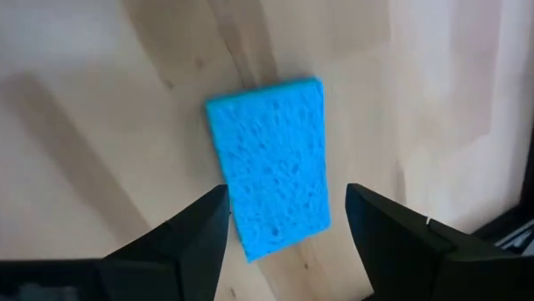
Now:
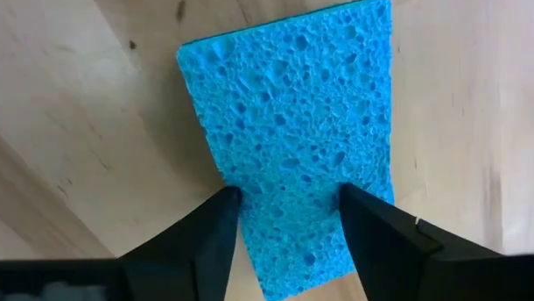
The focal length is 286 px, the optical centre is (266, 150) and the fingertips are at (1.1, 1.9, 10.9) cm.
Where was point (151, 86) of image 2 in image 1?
[181, 117]
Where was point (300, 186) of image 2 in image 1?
[272, 185]
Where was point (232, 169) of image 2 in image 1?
[234, 175]
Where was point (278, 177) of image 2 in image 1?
[260, 180]
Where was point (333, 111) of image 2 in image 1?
[292, 141]
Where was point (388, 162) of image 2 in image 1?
[324, 169]
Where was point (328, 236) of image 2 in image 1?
[287, 216]
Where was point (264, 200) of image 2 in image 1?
[251, 194]
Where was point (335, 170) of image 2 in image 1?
[292, 175]
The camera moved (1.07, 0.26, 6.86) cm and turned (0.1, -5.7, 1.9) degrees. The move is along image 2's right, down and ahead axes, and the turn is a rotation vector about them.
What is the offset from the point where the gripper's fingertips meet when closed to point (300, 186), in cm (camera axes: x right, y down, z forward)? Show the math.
In image 1: (272, 185)
Lens distortion: small
Without the rotation = (272, 185) rotated by (-0.1, 5.7, -1.9) degrees = (302, 185)
Shift in x = 302 - 300 = 2 px, too small to triangulate
Estimated depth: about 9.8 cm
Right of the camera = (x - centre x) * depth / focal length = (300 - 266) * 9.8 / 286 = 1.2 cm
Down from the camera = (y - centre y) * depth / focal length = (186 - 150) * 9.8 / 286 = 1.2 cm
From the fingertips = (right, down, depth) - fingertips = (1.2, 1.2, 9.8) - (1.1, 1.9, 10.9) = (0.1, -0.7, -1.1) cm
Would the fingertips close on that exact spot? yes
